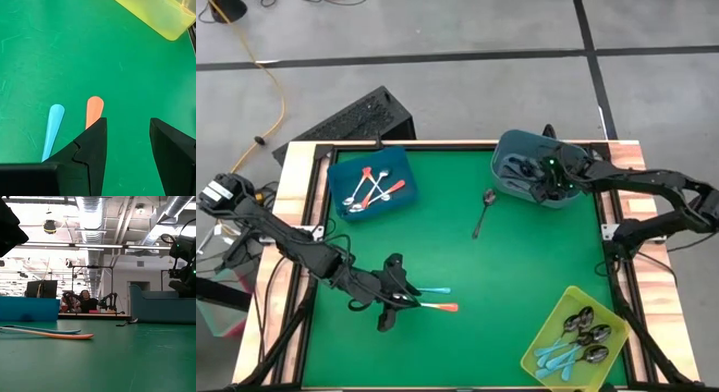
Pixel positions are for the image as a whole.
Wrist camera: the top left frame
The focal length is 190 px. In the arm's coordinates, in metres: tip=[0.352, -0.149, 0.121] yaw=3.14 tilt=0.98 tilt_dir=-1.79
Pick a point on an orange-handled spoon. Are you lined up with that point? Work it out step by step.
Orange-handled spoon: pixel (94, 110)
Where the gripper would land if lowered vertically: (87, 171)
Error right in the picture ≈ 0.002 m
Error up in the picture ≈ 0.075 m
Picture right, in the arm's axes = (cos(yaw), sin(yaw)) = (cos(3.14), sin(3.14)) = (-1.000, 0.002)
Picture up, in the arm's axes = (-sin(yaw), cos(yaw)) = (-0.002, -1.000)
Move = error right × picture right + error up × picture up = 0.002 × (-1.000, 0.002) + 0.075 × (-0.002, -1.000) = (-0.002, -0.075) m
Target = tip + move = (0.352, -0.149) + (-0.002, -0.075) = (0.350, -0.224) m
Length of the move = √((-0.002)² + (-0.075)²) = 0.075 m
Lined up (within 0.02 m)? 0.075 ≥ 0.02, so no
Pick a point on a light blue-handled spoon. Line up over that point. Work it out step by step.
Light blue-handled spoon: pixel (53, 126)
Where the gripper would land if lowered vertically: (87, 171)
Error right in the picture ≈ -0.045 m
Error up in the picture ≈ 0.046 m
Picture right, in the arm's axes = (cos(yaw), sin(yaw)) = (cos(3.14), sin(3.14)) = (-1.000, 0.002)
Picture up, in the arm's axes = (-sin(yaw), cos(yaw)) = (-0.002, -1.000)
Move = error right × picture right + error up × picture up = -0.045 × (-1.000, 0.002) + 0.046 × (-0.002, -1.000) = (0.045, -0.046) m
Target = tip + move = (0.352, -0.149) + (0.045, -0.046) = (0.397, -0.195) m
Length of the move = √(0.045² + (-0.046)²) = 0.064 m
Already lined up (within 0.02 m)? 0.064 ≥ 0.02, so no
